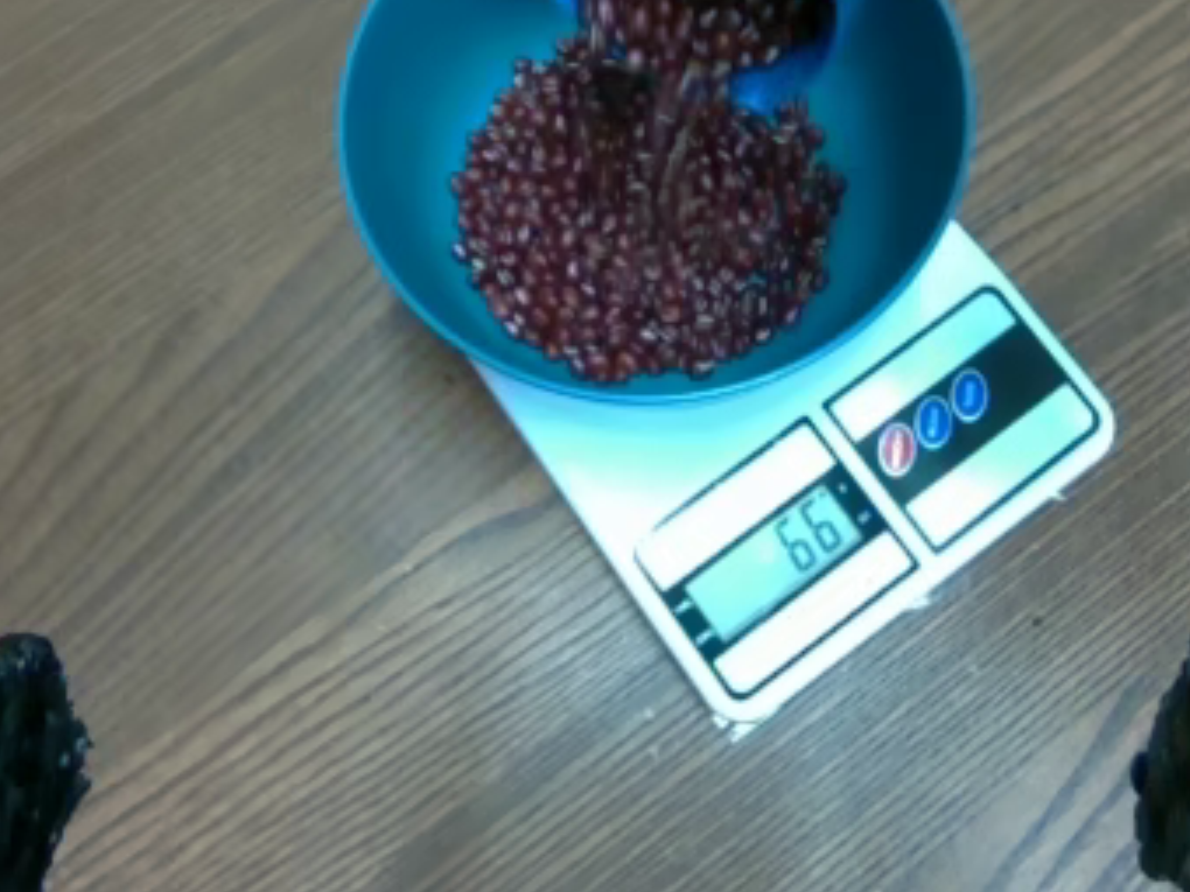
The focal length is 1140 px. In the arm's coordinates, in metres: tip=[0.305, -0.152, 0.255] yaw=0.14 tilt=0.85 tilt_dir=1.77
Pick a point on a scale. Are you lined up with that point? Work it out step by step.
Scale: pixel (890, 508)
Where the gripper would land, going straight down: (682, 748)
Error right in the image: about 0.063 m
Error up in the image: about 0.068 m
Image right, in the arm's axes = (cos(yaw), sin(yaw)) = (cos(0.14), sin(0.14)) = (0.990, 0.140)
Image up, in the arm's axes = (-sin(yaw), cos(yaw)) = (-0.140, 0.990)
Move = error right * image right + error up * image up = 0.063 * (0.990, 0.140) + 0.068 * (-0.140, 0.990) = (0.053, 0.076) m
Goal = tip + move = (0.305, -0.152) + (0.053, 0.076) = (0.358, -0.076) m
Distance to move = sqrt(0.053^2 + 0.076^2) = 0.093 m
Lined up (within 0.02 m)? 0.093 >= 0.02, so no
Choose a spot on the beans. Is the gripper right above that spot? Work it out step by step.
Beans: pixel (645, 232)
Where the gripper would land, going straight down: (682, 748)
Error right in the image: about -0.009 m
Error up in the image: about 0.142 m
Image right, in the arm's axes = (cos(yaw), sin(yaw)) = (cos(0.14), sin(0.14)) = (0.990, 0.140)
Image up, in the arm's axes = (-sin(yaw), cos(yaw)) = (-0.140, 0.990)
Move = error right * image right + error up * image up = -0.009 * (0.990, 0.140) + 0.142 * (-0.140, 0.990) = (-0.029, 0.139) m
Goal = tip + move = (0.305, -0.152) + (-0.029, 0.139) = (0.276, -0.013) m
Distance to move = sqrt((-0.029)^2 + 0.139^2) = 0.142 m
Lined up (within 0.02 m)? 0.142 >= 0.02, so no
